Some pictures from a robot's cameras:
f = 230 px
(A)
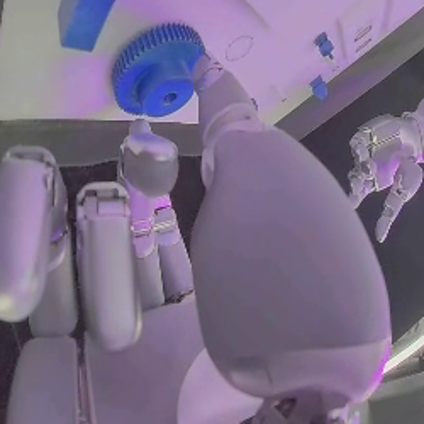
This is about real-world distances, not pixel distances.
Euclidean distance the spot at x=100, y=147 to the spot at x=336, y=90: 43 centimetres
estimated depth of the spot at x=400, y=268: 101 centimetres
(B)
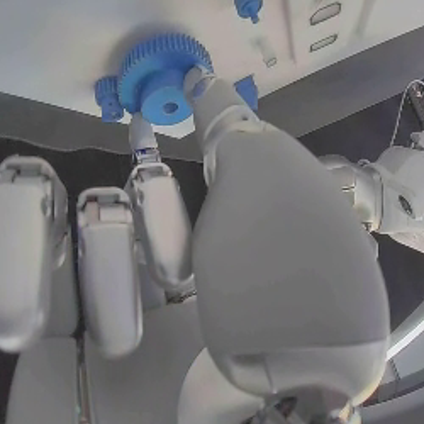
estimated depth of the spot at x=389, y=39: 18 centimetres
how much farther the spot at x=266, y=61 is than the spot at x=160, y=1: 6 centimetres
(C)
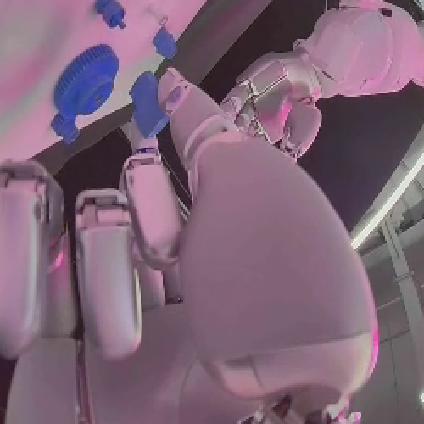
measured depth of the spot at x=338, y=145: 112 centimetres
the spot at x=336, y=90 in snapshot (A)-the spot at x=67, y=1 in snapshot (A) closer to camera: the spot at x=67, y=1 in snapshot (A)
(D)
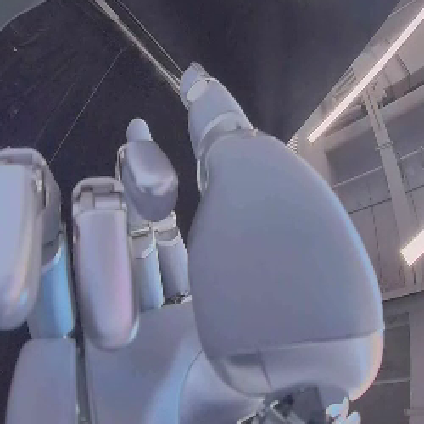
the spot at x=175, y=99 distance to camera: 94 centimetres
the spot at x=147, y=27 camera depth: 93 centimetres
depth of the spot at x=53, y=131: 64 centimetres
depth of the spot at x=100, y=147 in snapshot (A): 19 centimetres
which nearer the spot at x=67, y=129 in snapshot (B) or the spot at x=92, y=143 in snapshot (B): the spot at x=67, y=129 in snapshot (B)
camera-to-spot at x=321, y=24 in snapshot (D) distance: 101 centimetres
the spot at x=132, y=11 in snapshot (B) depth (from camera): 9 centimetres
